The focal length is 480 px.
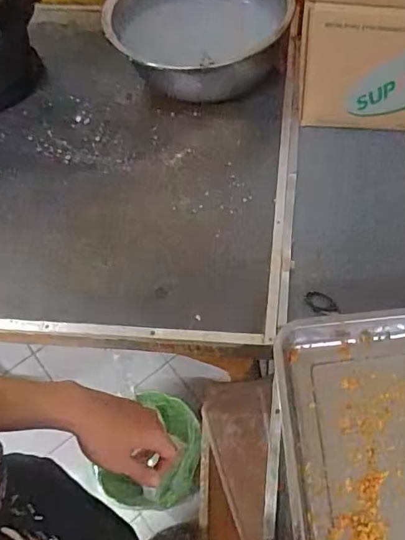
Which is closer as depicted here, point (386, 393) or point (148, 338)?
point (386, 393)

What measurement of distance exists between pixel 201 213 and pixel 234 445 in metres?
0.421

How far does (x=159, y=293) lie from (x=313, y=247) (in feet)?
0.804

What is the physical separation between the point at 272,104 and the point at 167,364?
887mm

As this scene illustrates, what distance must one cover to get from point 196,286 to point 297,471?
0.986 feet

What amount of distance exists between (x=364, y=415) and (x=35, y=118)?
793 mm

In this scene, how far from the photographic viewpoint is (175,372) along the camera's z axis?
149.6 centimetres

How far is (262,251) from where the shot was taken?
29.60 inches

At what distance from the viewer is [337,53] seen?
2.408 feet

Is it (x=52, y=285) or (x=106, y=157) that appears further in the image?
(x=106, y=157)

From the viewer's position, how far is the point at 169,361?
1.507 m

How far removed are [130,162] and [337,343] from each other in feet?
1.602

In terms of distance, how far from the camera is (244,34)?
3.465 ft

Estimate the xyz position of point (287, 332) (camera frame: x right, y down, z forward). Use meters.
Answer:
(0.117, 0.084, 0.630)

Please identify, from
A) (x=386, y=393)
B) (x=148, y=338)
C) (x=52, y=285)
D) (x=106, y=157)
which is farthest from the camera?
(x=106, y=157)

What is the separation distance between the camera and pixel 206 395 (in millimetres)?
941

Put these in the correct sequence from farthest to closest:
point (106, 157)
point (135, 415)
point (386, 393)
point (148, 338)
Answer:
point (106, 157), point (148, 338), point (386, 393), point (135, 415)

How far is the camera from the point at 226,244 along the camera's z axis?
0.774 m

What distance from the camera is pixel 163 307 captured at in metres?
0.721

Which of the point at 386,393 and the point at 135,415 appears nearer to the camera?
the point at 135,415

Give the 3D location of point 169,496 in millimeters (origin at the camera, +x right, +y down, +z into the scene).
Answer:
(-62, 503, 1092)

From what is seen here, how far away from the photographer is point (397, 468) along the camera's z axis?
0.561 metres

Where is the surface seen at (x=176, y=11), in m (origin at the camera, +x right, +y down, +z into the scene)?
(-0.043, -0.543, 1.040)
